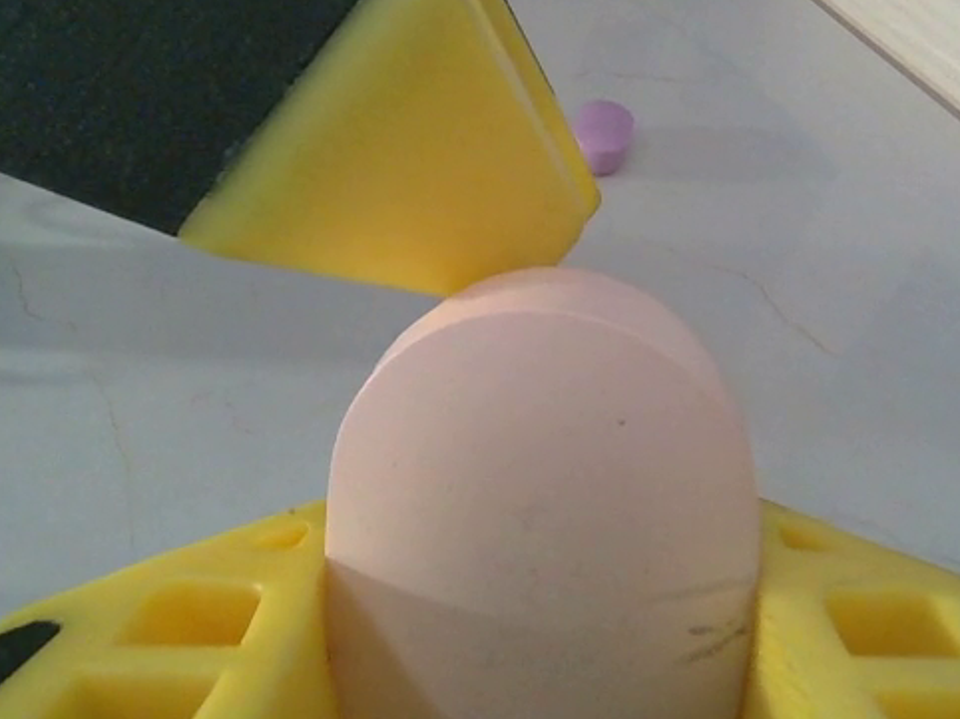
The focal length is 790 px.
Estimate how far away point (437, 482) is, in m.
0.077
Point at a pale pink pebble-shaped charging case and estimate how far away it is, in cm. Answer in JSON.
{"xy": [542, 538], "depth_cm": 7.6}
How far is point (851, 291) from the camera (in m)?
0.487
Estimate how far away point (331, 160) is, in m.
0.076
